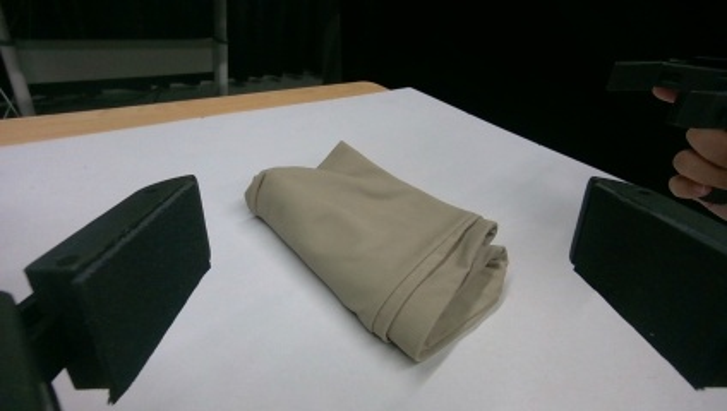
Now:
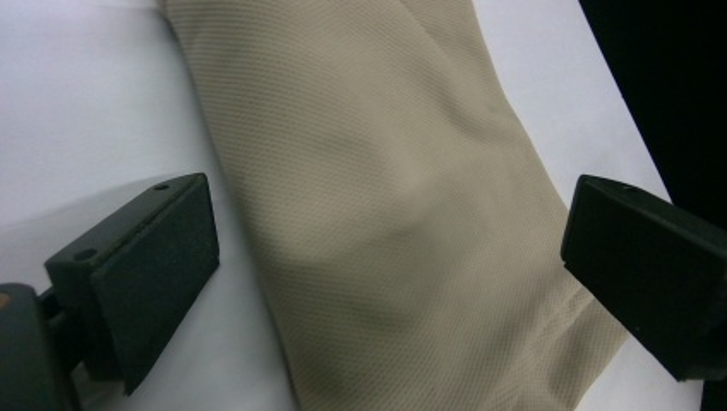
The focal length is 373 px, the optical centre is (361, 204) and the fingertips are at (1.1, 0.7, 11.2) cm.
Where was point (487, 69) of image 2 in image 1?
[386, 175]
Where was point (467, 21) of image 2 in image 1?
[367, 164]
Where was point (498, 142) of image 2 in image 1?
[400, 196]
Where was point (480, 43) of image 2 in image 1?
[378, 168]
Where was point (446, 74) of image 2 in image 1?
[360, 183]
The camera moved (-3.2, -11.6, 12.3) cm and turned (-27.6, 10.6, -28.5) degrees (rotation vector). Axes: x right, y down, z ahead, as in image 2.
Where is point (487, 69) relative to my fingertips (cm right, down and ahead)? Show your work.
Match in image 1: (386, 175)
Lens distortion: small
Corrected for the turn = (386, 175) rotated by (27.6, -10.6, 28.5) degrees = (379, -20)
Disparity in x = 379 - 487 = -108 px
Pixels from centre = 379 - 361 = 18 px
Depth = (focal length * move right - pixels from centre * move ahead) / disparity = (373 * (-3.2) - 18 * 12.3) / (-108) = (-1193.6 - 221.4) / (-108) = -1415 / (-108) = 13.1 cm
Right of the camera = (x - centre x) * depth / focal length = (487 - 361) * 13.1 / 373 = 4.4 cm
Down from the camera = (y - centre y) * depth / focal length = (69 - 204) * 13.1 / 373 = -4.7 cm
From the fingertips = (right, down, depth) - fingertips = (4.4, -4.7, 13.1) - (1.1, 0.7, 11.2) = (3.3, -5.4, 1.9) cm
Between the fingers? no
